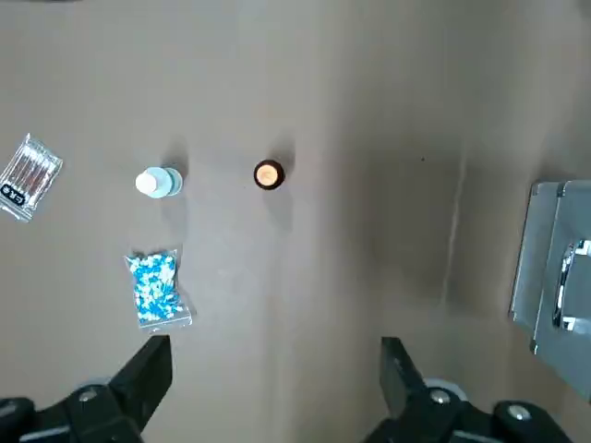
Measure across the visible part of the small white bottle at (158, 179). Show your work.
Real size: about 4.6 cm
Edge pixels: (158, 167), (158, 197)
Apparent size = 197 - 167 = 30 px
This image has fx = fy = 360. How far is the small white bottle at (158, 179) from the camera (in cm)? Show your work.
Depth = focal length * real size / apparent size = 360 * 4.6 / 30 = 55.2 cm
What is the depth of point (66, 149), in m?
0.59
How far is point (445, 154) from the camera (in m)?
0.60
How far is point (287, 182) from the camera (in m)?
0.60
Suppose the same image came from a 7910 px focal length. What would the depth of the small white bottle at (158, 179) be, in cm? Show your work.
Depth = focal length * real size / apparent size = 7910 * 4.6 / 30 = 1212.9 cm
